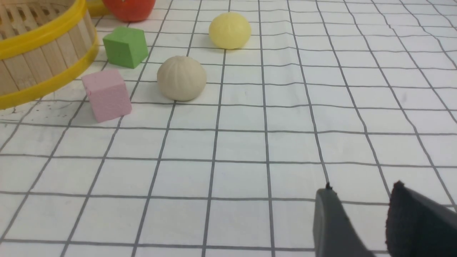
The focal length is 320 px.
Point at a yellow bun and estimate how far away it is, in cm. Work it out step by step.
Pixel: (229, 27)
Opposite edges: (209, 30), (251, 30)
Span in pixels = 251 − 209 = 42 px
Physical span ≈ 5.4 cm
Distance from the camera = focal length × physical span ÷ span in pixels = 320 × 5.4 ÷ 42 = 41.1 cm
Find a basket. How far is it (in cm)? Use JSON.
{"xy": [48, 33], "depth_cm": 33.2}
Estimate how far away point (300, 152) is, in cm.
29.6
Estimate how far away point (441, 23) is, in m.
0.488
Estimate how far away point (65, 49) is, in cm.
35.6
